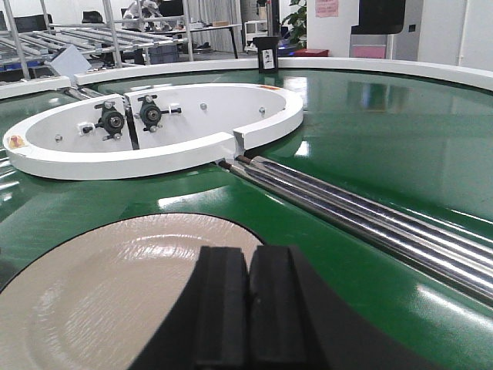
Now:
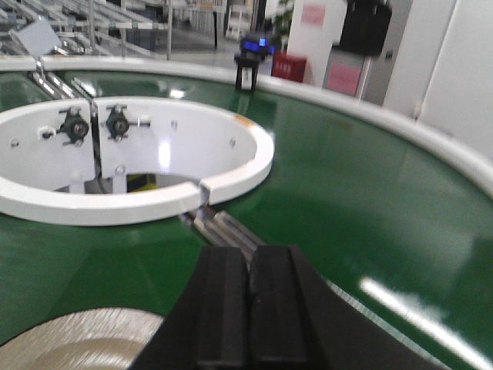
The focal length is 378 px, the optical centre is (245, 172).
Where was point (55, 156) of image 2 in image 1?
[97, 150]
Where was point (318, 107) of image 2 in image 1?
[345, 72]
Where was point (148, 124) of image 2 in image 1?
[179, 110]
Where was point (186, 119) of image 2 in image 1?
[213, 98]
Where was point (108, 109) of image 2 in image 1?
[140, 100]
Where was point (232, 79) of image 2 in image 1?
[254, 63]
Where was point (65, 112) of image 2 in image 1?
[100, 107]
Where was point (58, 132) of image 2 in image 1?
[96, 126]
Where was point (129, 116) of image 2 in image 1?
[159, 104]
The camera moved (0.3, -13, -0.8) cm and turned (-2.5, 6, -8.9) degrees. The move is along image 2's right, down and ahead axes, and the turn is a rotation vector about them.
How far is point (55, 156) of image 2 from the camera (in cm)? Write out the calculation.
Same point in image 1: (97, 150)
Lens distortion: small
Without the rotation = (97, 150) rotated by (2.5, -6, 8.9) degrees = (55, 105)
Shift in y = 105 - 156 = -51 px
Pixels from centre = 105 - 172 = -67 px
Depth = (focal length · move down - pixels from centre · move ahead) / shift = (378 · (-13) - (-67) · (-0.8)) / (-51) = (-4914 - 53.6) / (-51) = -4967.6 / (-51) = 97.4 cm
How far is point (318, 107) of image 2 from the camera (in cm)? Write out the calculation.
Same point in image 1: (345, 72)
Lens distortion: small
Without the rotation = (345, 72) rotated by (2.5, -6, 8.9) degrees = (320, 70)
Shift in y = 70 - 107 = -37 px
Pixels from centre = 70 - 172 = -102 px
Depth = (focal length · move down - pixels from centre · move ahead) / shift = (378 · (-13) - (-102) · (-0.8)) / (-37) = (-4914 - 81.6) / (-37) = -4995.6 / (-37) = 135.0 cm
